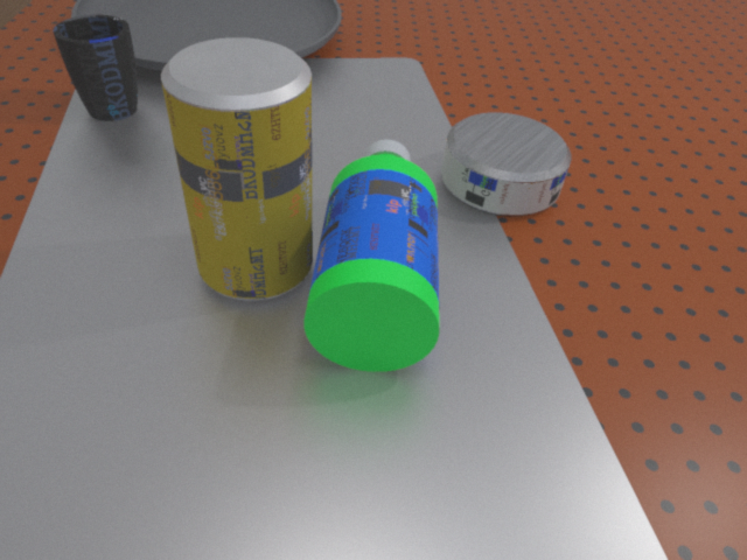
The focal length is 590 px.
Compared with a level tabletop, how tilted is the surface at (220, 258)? about 90°
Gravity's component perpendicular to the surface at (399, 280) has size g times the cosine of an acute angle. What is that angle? about 19°
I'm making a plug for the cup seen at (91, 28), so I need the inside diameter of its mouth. about 4.2 centimeters
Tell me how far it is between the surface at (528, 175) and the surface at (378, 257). about 15.5 centimeters
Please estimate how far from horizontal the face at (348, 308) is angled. about 90°
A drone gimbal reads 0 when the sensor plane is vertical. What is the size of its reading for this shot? about 44°
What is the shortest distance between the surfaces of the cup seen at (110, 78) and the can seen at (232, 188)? about 15.8 centimeters
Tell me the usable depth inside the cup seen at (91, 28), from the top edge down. about 5.7 centimeters
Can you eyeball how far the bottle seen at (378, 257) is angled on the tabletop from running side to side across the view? about 86°
